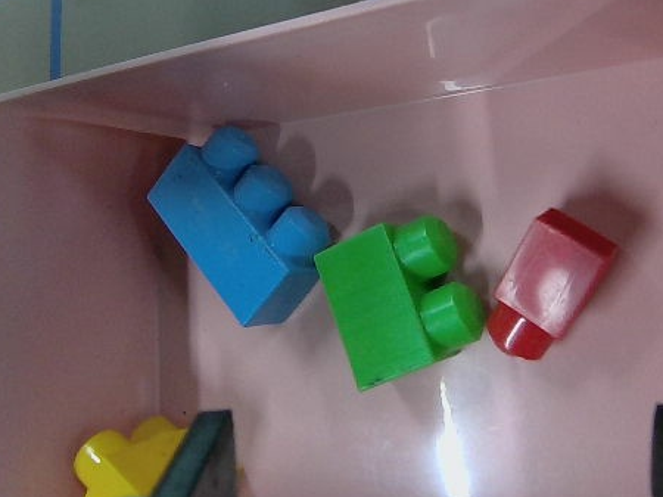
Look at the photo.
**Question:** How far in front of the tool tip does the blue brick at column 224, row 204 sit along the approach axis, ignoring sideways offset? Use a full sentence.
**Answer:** Moving straight along its axis, the tool tip reaches the level of the blue brick at column 224, row 204 after 18.4cm.

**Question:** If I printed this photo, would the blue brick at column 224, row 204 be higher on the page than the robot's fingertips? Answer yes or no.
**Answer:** Yes.

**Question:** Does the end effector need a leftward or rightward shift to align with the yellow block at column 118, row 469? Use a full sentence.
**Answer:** Relative to the end effector, the yellow block at column 118, row 469 falls on the left.

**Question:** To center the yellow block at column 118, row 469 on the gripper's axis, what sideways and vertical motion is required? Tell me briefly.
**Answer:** Go 13.9cm left and 9.8cm down.

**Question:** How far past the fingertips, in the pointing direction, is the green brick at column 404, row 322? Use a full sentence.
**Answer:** Counting only the direction the gripper points, the green brick at column 404, row 322 is ahead of the jaw tips by 12.8cm.

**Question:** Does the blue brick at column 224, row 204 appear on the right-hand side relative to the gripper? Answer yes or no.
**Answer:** no

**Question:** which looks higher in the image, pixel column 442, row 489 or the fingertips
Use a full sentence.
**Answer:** In the image, the fingertips appear higher than pixel column 442, row 489.

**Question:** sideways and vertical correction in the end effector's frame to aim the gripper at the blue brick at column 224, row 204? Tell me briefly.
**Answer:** Move 9.4cm left and 2.3cm up.

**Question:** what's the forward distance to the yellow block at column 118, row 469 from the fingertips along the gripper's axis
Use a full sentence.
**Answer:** Counting only the direction the gripper points, the yellow block at column 118, row 469 is ahead of the jaw tips by 15.1cm.

